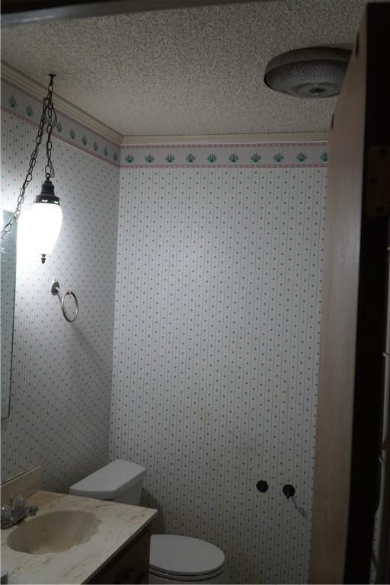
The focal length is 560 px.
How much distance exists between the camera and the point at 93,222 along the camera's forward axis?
279cm

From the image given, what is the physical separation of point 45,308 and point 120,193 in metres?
0.93

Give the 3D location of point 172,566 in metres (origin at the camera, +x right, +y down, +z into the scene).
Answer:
(-0.10, 1.19, 2.42)

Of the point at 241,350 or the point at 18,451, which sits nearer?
the point at 18,451

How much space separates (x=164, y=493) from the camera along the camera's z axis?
300 centimetres

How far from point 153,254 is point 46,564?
1.67m

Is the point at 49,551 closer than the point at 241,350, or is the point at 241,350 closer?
the point at 49,551

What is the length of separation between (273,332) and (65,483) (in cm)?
124

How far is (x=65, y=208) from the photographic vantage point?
2.53 meters

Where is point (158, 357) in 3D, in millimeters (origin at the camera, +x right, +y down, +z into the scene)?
(-195, 351, 3010)

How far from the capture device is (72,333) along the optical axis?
2.64m

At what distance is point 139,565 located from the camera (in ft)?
7.00

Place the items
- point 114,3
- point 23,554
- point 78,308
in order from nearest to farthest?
point 114,3, point 23,554, point 78,308

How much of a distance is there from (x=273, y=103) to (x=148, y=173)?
91 centimetres

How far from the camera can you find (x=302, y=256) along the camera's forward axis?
110 inches

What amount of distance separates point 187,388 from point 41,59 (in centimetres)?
174

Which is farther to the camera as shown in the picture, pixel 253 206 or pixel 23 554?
pixel 253 206

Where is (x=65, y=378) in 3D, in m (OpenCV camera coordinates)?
(-0.60, 0.40, 2.58)

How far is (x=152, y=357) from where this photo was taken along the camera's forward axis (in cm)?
302

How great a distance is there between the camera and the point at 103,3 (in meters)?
0.89

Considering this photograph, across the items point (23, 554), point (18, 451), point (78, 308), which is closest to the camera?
point (23, 554)

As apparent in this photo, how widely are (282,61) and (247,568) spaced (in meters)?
2.41

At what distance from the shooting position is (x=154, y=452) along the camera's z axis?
119 inches
